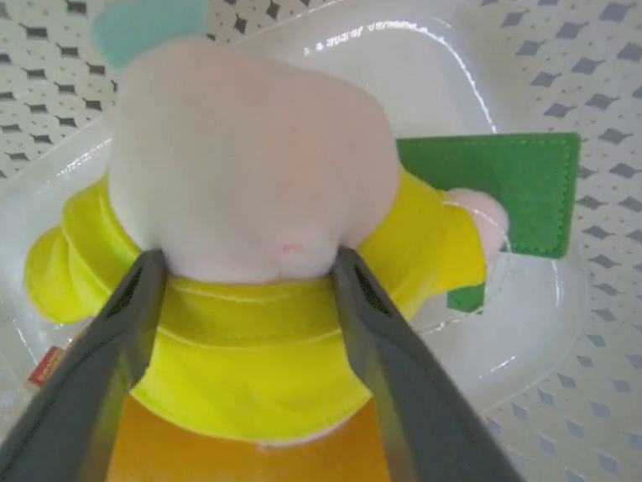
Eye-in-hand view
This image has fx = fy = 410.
Give the depth of the spot at pixel column 484, row 13 relative to the camera. In m, please. -> 0.146 m
Estimate the camera's range to the spot at pixel column 478, row 50. In m, please. -> 0.155 m
Relative to the spot at pixel column 38, row 1, how far back does the spot at pixel column 619, row 34 sit in m? -> 0.035 m
